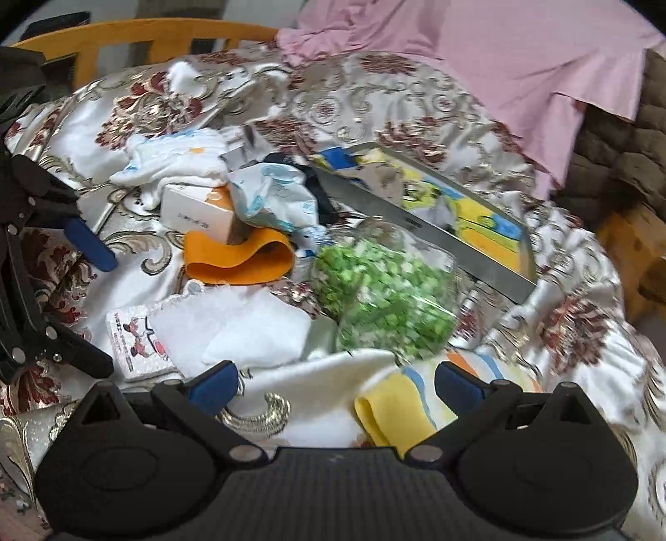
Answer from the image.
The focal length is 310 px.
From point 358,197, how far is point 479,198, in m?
0.30m.

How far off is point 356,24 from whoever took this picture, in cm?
84cm.

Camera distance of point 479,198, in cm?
54cm.

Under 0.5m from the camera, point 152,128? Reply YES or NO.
YES.

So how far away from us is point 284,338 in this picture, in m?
0.23m.

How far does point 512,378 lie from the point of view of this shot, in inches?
8in.

